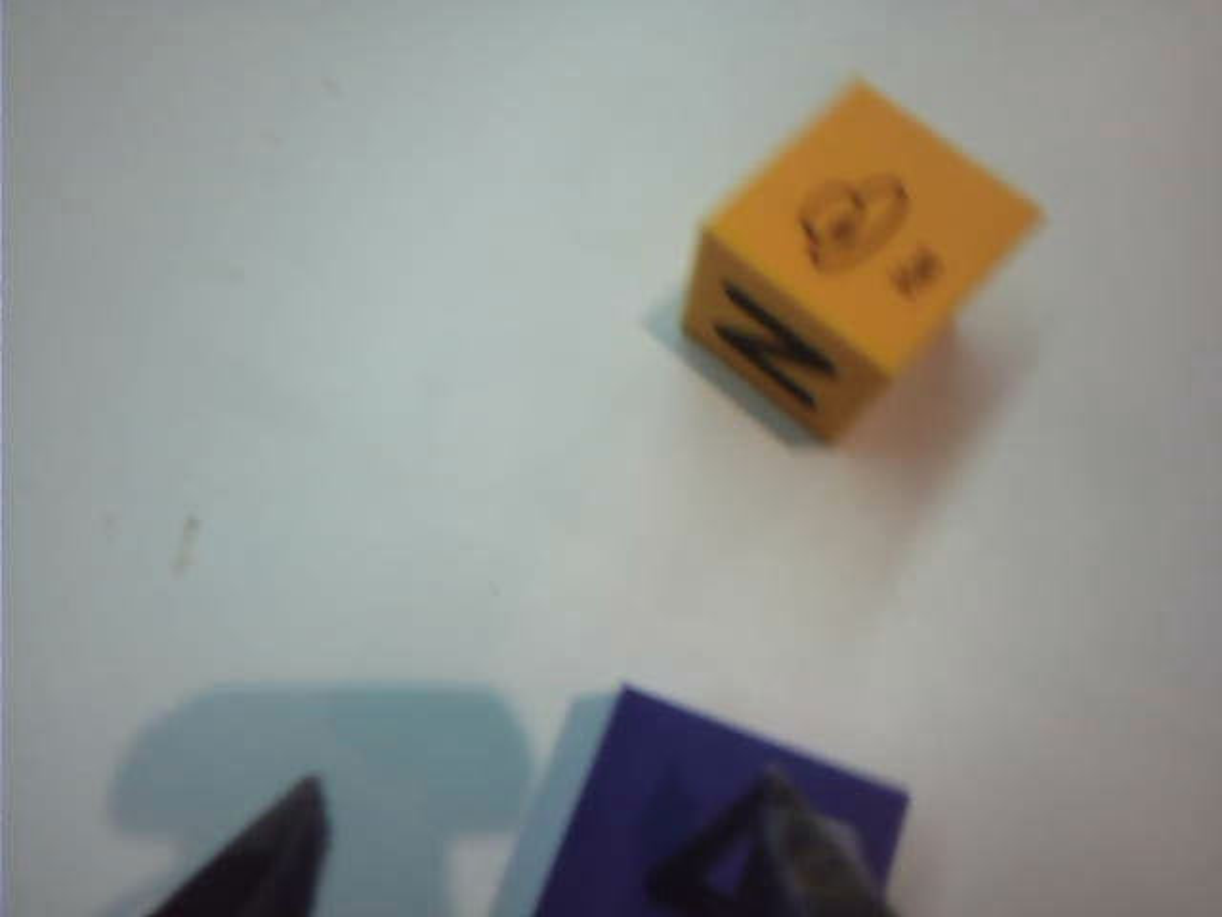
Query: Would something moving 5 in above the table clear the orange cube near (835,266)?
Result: yes
